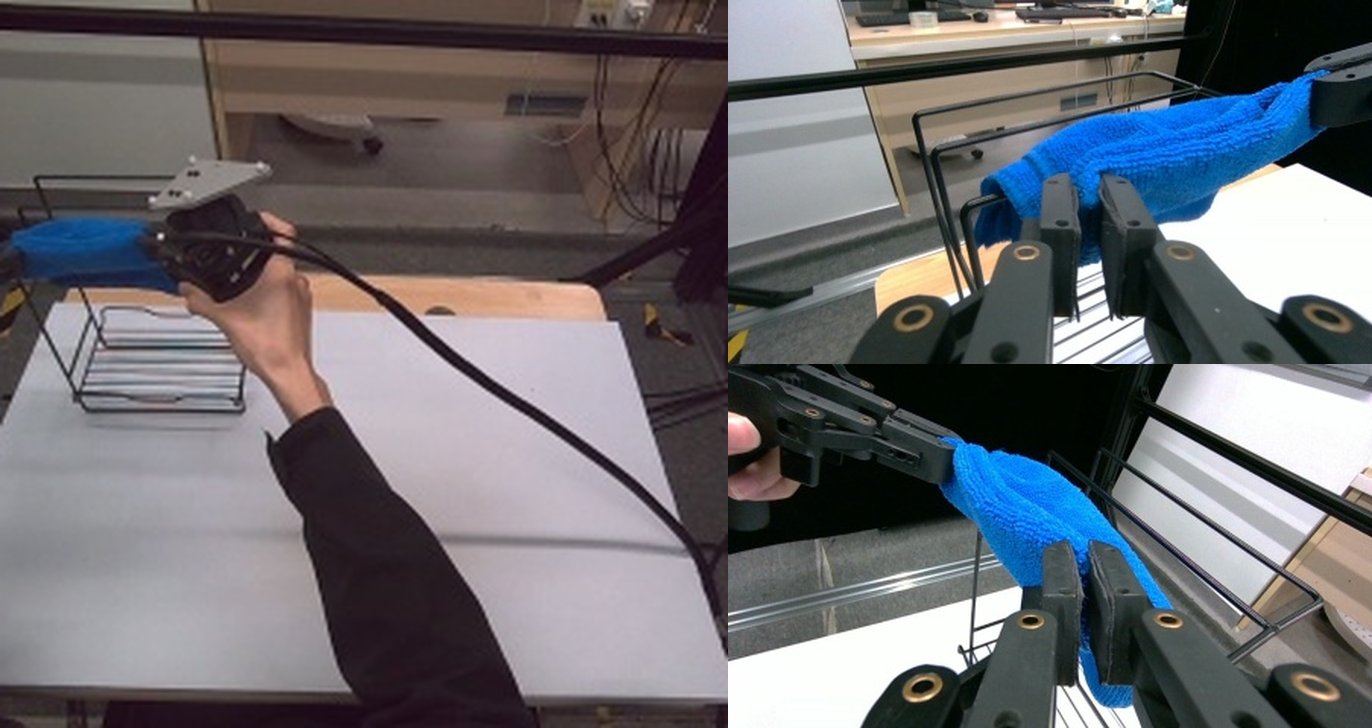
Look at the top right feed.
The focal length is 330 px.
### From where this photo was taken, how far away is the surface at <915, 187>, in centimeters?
162.8 centimeters

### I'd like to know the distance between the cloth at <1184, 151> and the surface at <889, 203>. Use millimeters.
1458 millimeters

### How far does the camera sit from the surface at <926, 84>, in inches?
49.5 inches

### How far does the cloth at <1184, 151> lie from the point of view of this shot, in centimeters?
12.8 centimeters

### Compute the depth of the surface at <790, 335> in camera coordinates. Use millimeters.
992 millimeters

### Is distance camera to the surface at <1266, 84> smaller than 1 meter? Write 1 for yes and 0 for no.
0

